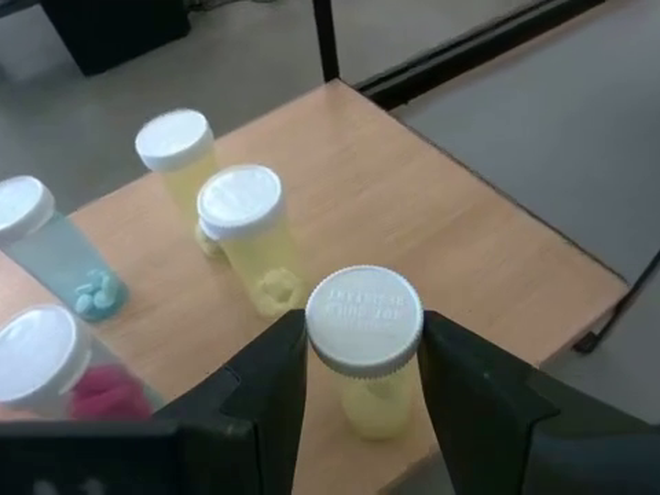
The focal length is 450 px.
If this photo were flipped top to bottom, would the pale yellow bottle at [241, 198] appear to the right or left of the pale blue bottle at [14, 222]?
Right.
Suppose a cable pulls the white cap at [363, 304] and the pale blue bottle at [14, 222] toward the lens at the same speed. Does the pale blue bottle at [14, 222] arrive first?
No.
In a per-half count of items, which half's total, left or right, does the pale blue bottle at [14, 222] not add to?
Right.
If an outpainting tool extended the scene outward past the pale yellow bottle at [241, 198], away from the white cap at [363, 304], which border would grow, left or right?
Left.
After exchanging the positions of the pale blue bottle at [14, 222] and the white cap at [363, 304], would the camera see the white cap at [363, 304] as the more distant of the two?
Yes.
